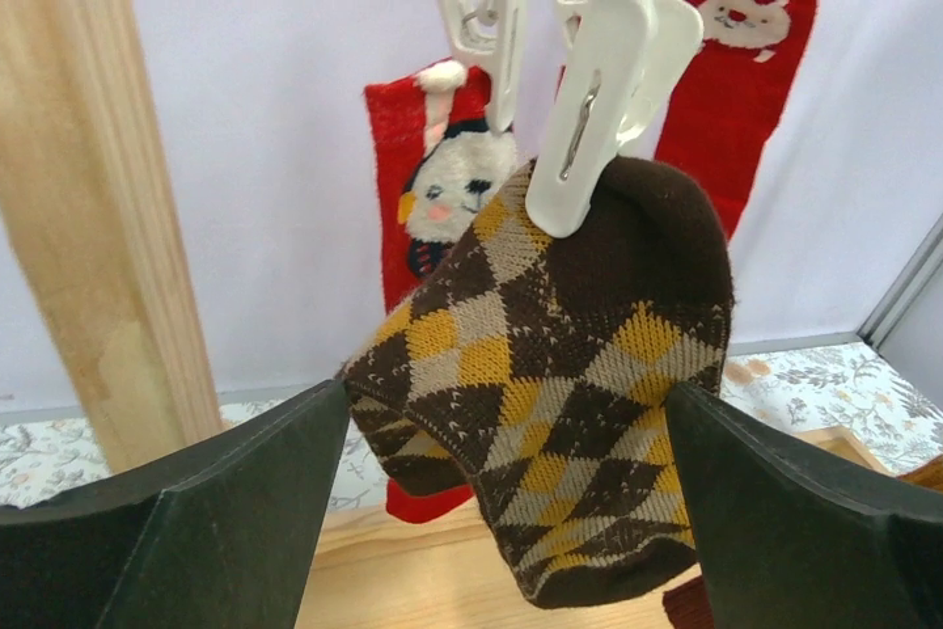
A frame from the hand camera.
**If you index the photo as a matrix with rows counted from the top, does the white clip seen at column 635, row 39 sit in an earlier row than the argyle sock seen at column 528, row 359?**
yes

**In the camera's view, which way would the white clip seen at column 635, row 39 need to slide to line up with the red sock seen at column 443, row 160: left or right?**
left

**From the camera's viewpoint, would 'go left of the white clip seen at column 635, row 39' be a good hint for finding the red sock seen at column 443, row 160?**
yes

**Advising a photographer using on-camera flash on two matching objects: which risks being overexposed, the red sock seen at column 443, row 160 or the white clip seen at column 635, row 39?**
the white clip

